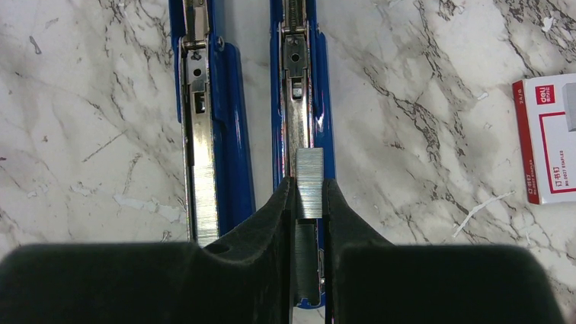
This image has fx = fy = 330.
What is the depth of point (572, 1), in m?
0.190
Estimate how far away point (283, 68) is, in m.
0.166
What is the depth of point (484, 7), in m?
0.191
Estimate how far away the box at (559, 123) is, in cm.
17.4
